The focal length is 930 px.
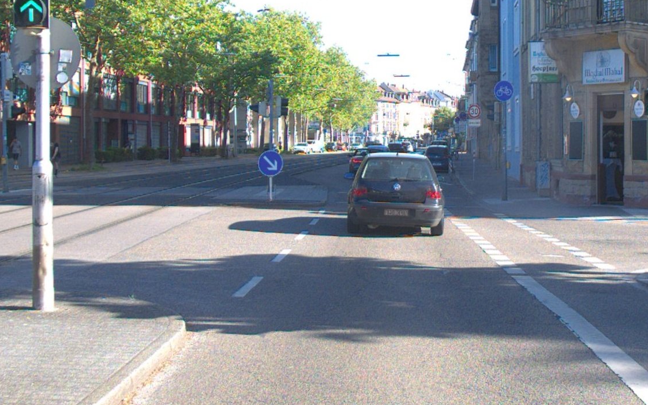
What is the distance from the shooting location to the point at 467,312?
885cm

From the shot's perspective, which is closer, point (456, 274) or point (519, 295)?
point (519, 295)

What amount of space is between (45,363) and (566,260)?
8533 mm

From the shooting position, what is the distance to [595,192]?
933 inches

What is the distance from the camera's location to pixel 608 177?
2622cm

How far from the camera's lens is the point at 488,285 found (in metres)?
10.6

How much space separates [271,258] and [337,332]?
5.03 metres

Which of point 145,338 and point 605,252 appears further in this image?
point 605,252

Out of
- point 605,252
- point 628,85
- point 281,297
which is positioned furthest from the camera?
point 628,85

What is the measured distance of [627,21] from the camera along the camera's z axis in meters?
22.4

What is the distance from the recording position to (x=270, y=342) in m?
7.37

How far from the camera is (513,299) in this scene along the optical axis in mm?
9490

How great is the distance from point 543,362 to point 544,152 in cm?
2459

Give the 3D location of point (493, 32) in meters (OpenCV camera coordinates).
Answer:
(9.74, -9.39, 52.90)

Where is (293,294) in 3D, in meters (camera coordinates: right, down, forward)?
(-0.30, 0.89, 9.65)

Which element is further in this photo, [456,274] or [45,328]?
[456,274]

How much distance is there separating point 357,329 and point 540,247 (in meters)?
7.31

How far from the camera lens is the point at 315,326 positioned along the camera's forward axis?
808 cm

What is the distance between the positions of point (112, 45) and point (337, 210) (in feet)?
126

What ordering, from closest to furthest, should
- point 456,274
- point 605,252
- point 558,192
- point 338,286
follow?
point 338,286 → point 456,274 → point 605,252 → point 558,192

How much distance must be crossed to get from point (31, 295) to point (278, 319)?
241cm

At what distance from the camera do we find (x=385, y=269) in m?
11.8

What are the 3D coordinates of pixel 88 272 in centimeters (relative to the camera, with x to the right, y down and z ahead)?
(-272, 77, 1123)
